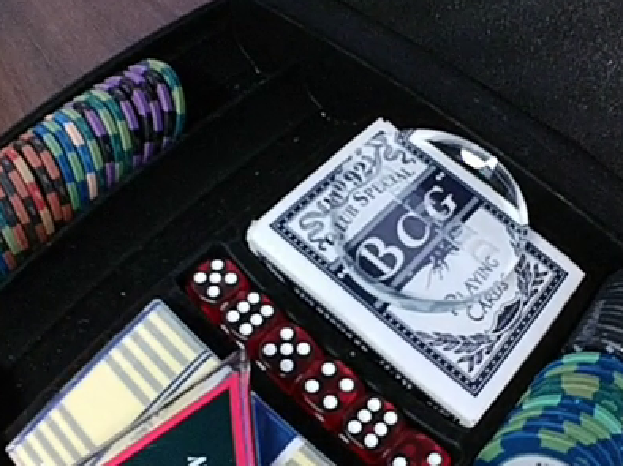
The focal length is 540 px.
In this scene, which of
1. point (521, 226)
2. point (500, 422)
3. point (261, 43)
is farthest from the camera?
point (261, 43)

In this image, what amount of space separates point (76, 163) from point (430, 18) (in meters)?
0.138

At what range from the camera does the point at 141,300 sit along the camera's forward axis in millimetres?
157

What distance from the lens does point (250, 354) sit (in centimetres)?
15.2

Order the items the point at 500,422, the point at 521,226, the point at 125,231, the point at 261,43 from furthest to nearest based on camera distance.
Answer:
the point at 261,43
the point at 125,231
the point at 521,226
the point at 500,422

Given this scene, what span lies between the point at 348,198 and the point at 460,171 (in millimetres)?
39

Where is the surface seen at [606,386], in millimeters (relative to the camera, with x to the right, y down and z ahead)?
(78, 40, 123)

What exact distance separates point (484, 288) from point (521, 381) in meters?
0.029

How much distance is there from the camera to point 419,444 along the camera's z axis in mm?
136

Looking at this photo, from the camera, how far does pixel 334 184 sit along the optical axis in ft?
0.559

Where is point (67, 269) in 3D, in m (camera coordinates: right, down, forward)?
(-0.085, 0.011, 0.173)

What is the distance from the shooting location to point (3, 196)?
0.518 ft

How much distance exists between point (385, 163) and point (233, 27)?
110 millimetres

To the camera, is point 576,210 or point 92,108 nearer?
point 576,210

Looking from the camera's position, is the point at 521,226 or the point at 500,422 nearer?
the point at 500,422

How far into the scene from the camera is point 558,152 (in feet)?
0.552

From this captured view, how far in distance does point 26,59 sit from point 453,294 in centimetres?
26.0

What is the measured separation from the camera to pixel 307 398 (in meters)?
0.144

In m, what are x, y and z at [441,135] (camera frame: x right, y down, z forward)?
(0.043, -0.033, 0.174)

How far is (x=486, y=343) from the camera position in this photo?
0.144m

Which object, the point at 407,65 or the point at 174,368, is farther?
the point at 407,65

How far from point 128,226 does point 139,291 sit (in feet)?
0.077

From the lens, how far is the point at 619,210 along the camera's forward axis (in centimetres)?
15.7
